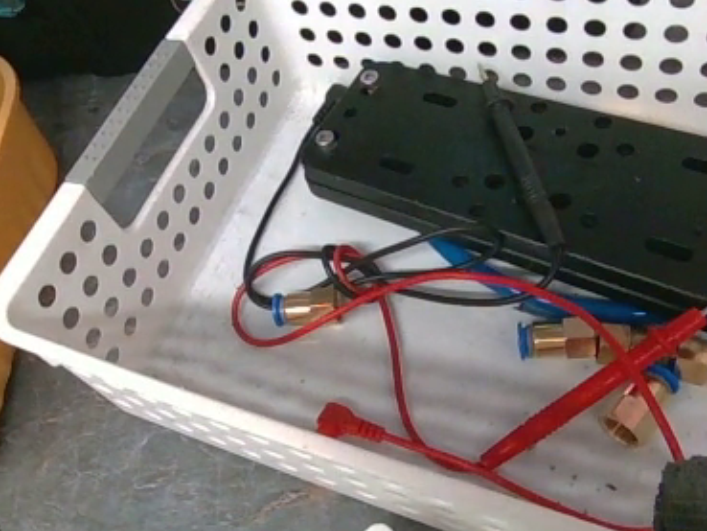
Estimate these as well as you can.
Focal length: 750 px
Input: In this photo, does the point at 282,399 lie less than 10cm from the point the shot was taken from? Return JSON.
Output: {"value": false}
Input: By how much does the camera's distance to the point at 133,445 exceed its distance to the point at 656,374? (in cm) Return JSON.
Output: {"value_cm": 4.0}
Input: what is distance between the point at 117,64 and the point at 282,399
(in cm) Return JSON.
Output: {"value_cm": 23.4}
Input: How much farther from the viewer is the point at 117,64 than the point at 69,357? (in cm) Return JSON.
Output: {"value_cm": 18.7}
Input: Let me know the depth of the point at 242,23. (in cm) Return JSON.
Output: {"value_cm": 33.3}
